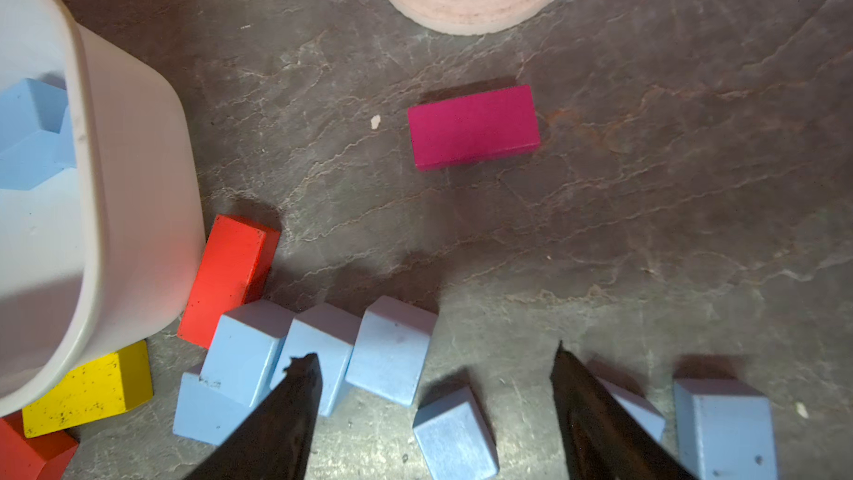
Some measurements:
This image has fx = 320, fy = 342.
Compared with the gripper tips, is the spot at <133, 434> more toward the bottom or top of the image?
bottom

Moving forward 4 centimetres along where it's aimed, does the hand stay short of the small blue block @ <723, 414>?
no

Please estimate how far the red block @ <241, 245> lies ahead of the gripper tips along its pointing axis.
around 6.8 centimetres

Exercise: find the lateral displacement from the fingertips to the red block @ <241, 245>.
9.8 centimetres to the left

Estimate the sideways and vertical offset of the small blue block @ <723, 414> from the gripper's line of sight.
11.9 centimetres to the right; 4.5 centimetres down

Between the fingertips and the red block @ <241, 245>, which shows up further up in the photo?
the red block @ <241, 245>

